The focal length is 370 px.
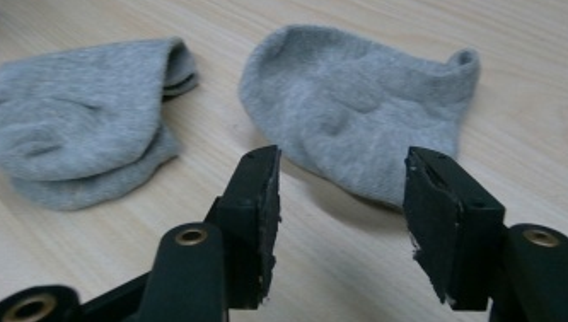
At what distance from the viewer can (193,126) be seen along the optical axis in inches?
6.77

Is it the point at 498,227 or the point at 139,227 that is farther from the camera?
the point at 139,227

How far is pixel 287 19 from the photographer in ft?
0.680

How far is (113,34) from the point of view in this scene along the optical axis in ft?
0.694

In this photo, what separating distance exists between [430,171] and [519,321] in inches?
1.38

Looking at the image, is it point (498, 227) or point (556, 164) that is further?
point (556, 164)

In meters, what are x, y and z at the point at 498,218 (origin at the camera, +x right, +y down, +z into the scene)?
(0.041, 0.011, 0.067)

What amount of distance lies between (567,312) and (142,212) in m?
0.141

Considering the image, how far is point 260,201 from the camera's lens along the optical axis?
0.075 meters

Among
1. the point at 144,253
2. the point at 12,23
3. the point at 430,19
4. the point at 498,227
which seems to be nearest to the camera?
the point at 498,227

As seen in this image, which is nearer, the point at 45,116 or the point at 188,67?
the point at 45,116

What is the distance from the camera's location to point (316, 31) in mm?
169

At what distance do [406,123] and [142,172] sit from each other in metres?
0.112

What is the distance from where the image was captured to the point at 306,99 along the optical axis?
0.156 meters

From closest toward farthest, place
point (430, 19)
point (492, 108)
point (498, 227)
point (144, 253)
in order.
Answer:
point (498, 227) < point (144, 253) < point (492, 108) < point (430, 19)

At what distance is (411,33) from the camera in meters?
0.194

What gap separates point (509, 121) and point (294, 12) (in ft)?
0.417

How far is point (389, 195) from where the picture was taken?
13.2 cm

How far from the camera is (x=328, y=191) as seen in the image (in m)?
0.149

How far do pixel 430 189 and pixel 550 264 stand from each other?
0.027 m

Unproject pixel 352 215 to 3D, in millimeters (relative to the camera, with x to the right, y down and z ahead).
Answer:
(27, 21, 143)

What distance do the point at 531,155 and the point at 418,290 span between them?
78 mm

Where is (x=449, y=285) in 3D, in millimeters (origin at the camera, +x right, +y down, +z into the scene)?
(33, 25, 73)
